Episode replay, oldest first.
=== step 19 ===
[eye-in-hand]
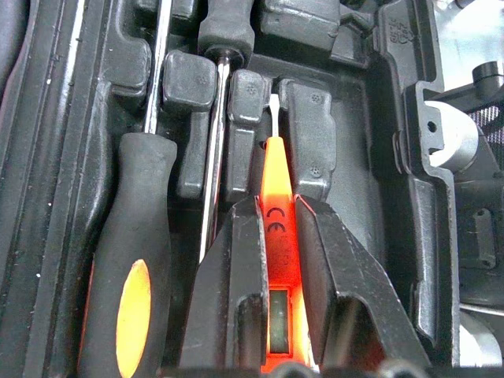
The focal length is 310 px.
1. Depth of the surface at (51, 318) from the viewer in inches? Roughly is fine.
3 inches.
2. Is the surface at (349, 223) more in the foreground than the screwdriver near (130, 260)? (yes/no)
No.
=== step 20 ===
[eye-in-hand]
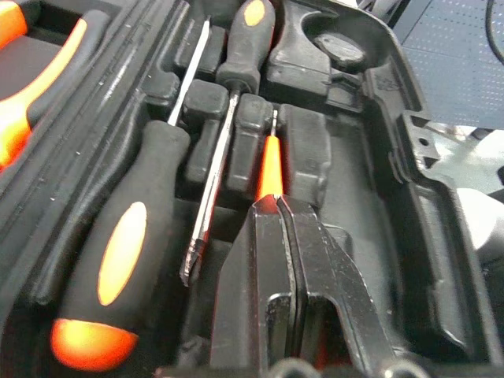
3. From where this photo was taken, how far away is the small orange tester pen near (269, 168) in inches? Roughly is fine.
5 inches.
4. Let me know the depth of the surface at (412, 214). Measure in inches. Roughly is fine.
5 inches.
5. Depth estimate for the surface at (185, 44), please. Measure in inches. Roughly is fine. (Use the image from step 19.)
5 inches.
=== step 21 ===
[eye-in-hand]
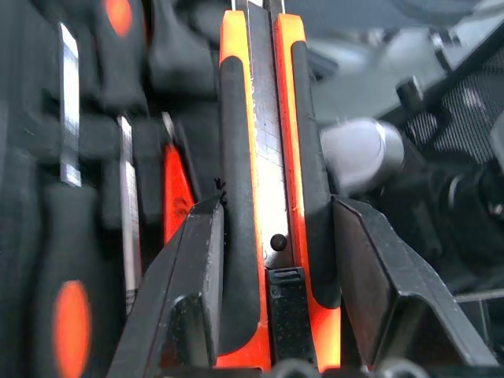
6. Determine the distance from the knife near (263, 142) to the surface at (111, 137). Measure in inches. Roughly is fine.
3 inches.
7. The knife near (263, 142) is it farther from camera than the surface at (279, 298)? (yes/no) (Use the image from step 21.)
Yes.
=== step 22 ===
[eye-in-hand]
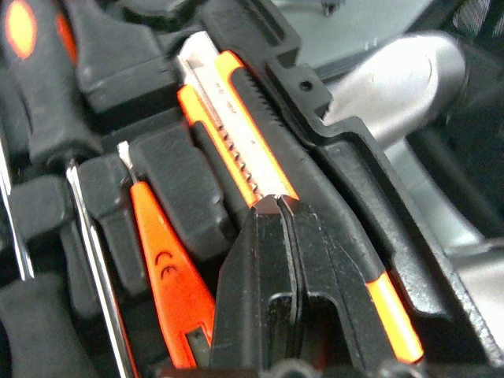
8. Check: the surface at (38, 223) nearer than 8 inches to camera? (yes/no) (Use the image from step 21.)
Yes.
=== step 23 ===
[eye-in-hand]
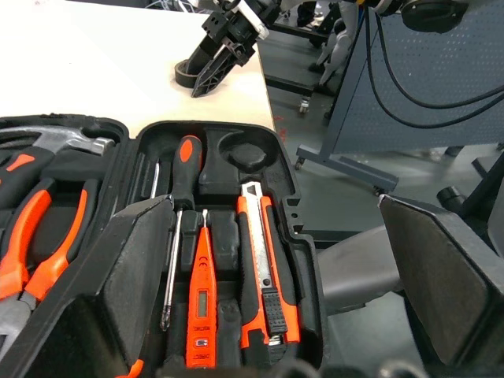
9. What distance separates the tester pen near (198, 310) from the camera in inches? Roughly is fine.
8 inches.
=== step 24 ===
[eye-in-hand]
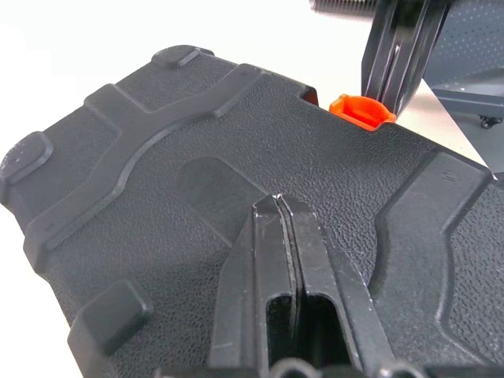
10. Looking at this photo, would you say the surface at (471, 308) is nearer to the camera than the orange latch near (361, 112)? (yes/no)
Yes.
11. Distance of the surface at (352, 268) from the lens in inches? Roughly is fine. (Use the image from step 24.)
3 inches.
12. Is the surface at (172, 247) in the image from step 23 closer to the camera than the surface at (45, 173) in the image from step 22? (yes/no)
No.
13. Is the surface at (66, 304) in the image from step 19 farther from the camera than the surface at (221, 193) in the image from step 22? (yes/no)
No.
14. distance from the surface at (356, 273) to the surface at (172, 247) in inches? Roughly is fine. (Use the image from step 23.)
12 inches.
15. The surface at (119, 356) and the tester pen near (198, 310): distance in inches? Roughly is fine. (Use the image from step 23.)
5 inches.
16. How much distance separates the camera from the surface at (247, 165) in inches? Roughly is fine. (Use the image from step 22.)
5 inches.
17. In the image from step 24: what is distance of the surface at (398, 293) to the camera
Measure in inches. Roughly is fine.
4 inches.
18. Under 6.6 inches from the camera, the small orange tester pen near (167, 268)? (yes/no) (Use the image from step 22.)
Yes.
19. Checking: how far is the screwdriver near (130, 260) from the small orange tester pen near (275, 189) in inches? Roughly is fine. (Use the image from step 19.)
2 inches.
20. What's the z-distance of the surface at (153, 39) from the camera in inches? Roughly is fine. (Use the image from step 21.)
7 inches.
